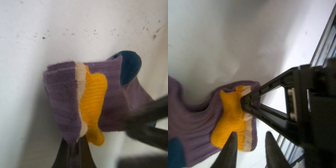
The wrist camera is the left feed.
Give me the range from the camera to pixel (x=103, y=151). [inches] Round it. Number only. 6
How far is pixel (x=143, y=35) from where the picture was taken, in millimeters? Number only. 169
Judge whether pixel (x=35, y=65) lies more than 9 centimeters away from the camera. no
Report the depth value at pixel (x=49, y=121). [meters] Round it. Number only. 0.09
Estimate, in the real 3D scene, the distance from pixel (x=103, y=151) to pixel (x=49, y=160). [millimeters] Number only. 91
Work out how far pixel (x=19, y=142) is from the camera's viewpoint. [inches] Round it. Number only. 3
